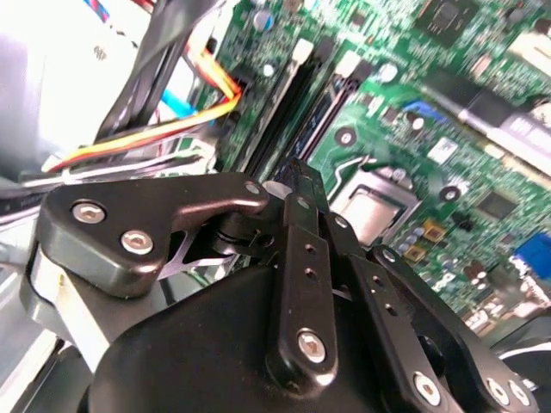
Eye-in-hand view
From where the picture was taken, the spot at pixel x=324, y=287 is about 8.4 centimeters away.
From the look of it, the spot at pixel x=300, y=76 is 16.2 centimeters from the camera.
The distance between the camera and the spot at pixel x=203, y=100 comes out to 18.0 centimeters.
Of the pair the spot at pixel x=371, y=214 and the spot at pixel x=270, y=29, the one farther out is the spot at pixel x=371, y=214.
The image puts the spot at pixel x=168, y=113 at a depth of 15.7 centimeters.
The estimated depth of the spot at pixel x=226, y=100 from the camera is 15.0 centimeters.
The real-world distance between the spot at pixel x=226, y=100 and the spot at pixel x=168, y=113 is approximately 2.9 centimeters.
